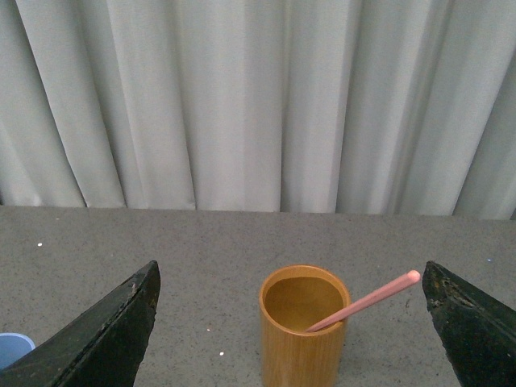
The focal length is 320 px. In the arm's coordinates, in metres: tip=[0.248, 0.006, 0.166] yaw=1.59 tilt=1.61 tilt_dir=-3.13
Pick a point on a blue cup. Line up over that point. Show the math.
Blue cup: at (14, 344)
Going straight down, the gripper lands: below the image
Error right in the image ~ -0.223 m
Error up in the image ~ 0.105 m
Image right, in the arm's axes = (cos(yaw), sin(yaw)) = (cos(1.59), sin(1.59)) = (-0.019, 1.000)
Image up, in the arm's axes = (-sin(yaw), cos(yaw)) = (-1.000, -0.019)
Move = error right * image right + error up * image up = -0.223 * (-0.019, 1.000) + 0.105 * (-1.000, -0.019) = (-0.101, -0.225) m
Goal = tip + move = (0.248, 0.006) + (-0.101, -0.225) = (0.147, -0.219) m
Length of the move = sqrt((-0.101)**2 + (-0.225)**2) = 0.247 m
Lined up before moving (within 0.02 m)? 0.247 >= 0.02, so no
